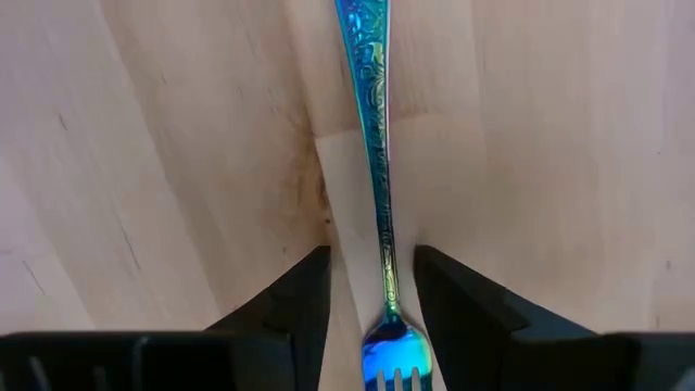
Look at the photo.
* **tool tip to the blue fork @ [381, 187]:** 2.9 cm.
